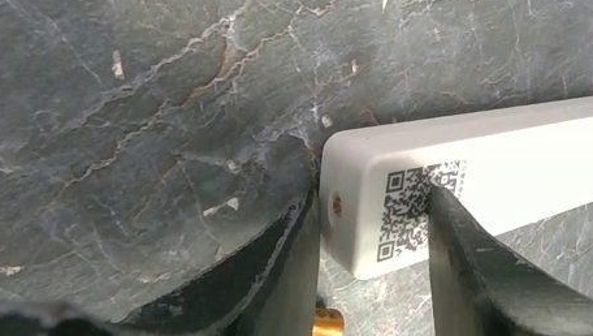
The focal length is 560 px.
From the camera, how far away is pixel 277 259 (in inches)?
3.85

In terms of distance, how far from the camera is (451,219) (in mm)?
114

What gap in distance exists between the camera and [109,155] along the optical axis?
12.3 centimetres

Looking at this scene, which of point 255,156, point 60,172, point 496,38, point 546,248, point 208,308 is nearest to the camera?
point 208,308

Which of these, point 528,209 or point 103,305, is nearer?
point 103,305

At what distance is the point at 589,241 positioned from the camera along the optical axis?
24.8cm

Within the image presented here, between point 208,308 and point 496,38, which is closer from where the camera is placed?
point 208,308

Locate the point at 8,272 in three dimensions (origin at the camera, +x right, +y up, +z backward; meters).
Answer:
(-0.057, -0.021, -0.123)

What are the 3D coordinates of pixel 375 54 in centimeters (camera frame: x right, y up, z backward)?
(2.1, 3.0, -14.7)

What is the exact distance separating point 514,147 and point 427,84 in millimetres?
32

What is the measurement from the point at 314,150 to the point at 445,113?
0.047 metres

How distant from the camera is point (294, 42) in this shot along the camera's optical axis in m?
0.134

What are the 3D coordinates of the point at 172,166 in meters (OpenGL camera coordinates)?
(-0.027, 0.001, -0.131)

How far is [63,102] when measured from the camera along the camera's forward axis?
4.53 inches

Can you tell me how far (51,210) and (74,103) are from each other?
0.023 meters

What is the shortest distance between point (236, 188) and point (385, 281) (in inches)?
2.67

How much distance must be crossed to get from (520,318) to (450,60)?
11.0cm

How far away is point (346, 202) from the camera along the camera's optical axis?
14.2 centimetres

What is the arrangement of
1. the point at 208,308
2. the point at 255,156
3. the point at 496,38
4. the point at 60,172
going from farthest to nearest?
the point at 496,38 → the point at 255,156 → the point at 60,172 → the point at 208,308

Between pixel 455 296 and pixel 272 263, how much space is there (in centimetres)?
3.1

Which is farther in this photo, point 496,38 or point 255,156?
point 496,38

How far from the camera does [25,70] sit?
0.360 ft

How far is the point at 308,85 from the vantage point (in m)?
0.141
